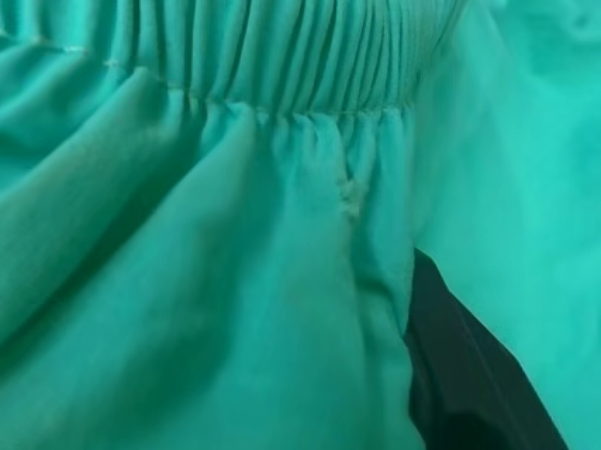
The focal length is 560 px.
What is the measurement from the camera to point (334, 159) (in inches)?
2.82

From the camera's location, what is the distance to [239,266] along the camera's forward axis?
0.063 m

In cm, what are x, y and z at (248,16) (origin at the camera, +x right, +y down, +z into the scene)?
(-0.6, -2.6, 6.7)

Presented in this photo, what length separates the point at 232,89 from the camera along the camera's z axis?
2.66 inches

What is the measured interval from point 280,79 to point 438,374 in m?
0.040

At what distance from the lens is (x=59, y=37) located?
0.058m

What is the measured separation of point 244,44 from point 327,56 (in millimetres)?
14

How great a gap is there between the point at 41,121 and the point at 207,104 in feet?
0.064

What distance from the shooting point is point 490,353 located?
69 mm

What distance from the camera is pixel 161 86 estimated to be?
0.063 m

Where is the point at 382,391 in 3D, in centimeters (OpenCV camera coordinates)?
(0.9, 1.9, 6.5)

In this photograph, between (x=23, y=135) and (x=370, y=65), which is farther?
(x=370, y=65)

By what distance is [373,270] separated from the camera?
0.070 metres

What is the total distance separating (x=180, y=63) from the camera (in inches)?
2.50

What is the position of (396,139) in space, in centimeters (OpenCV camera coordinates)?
(1.3, -1.2, 7.9)

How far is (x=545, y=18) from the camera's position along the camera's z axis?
217mm

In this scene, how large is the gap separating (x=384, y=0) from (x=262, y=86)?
2.8 centimetres
